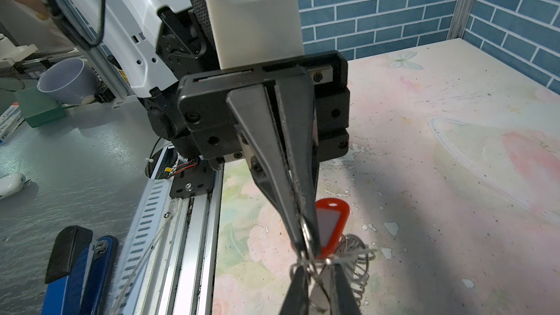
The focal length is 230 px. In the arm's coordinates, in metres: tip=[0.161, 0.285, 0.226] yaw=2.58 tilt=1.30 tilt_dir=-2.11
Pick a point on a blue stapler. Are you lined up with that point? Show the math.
Blue stapler: at (75, 286)
Where the gripper would land, going straight down: (315, 274)
Offset right in the picture ≈ -0.305 m
Offset up in the picture ≈ 0.059 m, after correcting for the viewing angle (in raw pixels, the point is below the landing spot)
Picture right, in the arm's axes = (cos(yaw), sin(yaw)) = (cos(2.58), sin(2.58)) = (-0.846, 0.533)
Picture up, in the arm's axes = (-sin(yaw), cos(yaw)) = (-0.533, -0.846)
Move = offset right * picture right + offset up * picture up = -0.305 * (-0.846, 0.533) + 0.059 * (-0.533, -0.846) = (0.227, -0.212) m
Goal = tip + move = (0.161, 0.285) + (0.227, -0.212) = (0.388, 0.073) m
Length of the move = sqrt(0.227^2 + (-0.212)^2) = 0.311 m
Lined up (within 0.02 m)? 0.311 >= 0.02, so no
